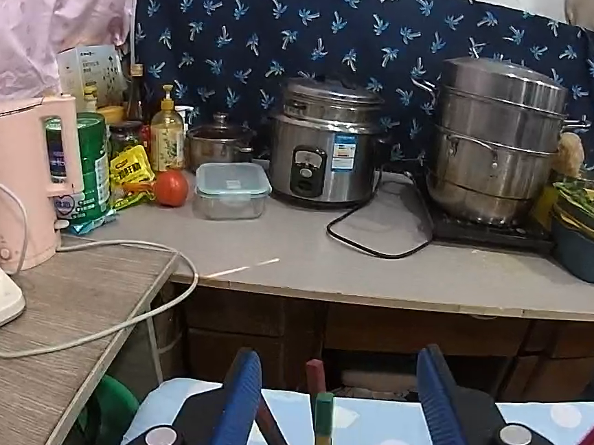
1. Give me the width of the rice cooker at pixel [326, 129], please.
236 millimeters
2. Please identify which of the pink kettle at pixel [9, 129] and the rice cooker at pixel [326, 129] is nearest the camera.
The pink kettle
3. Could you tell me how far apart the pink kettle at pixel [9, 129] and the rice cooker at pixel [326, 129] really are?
590 millimeters
